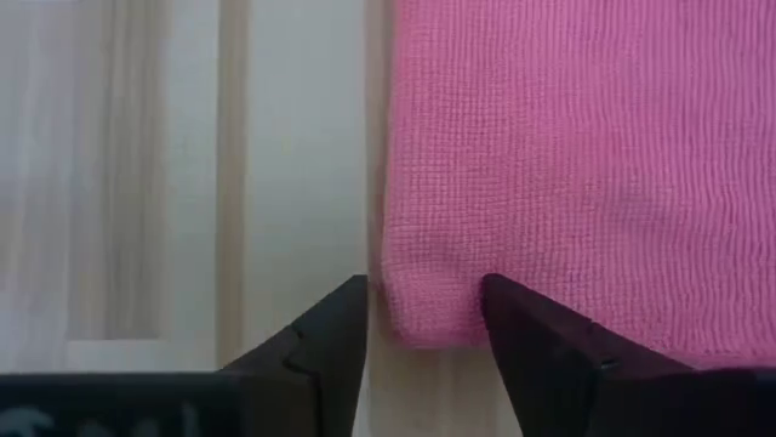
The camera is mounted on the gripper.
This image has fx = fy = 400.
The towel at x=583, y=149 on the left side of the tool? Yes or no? no
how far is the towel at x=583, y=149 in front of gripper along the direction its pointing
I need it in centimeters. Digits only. 1.4
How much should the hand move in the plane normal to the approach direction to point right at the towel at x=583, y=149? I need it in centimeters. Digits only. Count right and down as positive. [4.4, -3.6]
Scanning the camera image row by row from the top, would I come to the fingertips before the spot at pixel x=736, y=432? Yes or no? yes
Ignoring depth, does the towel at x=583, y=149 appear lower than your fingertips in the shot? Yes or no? no
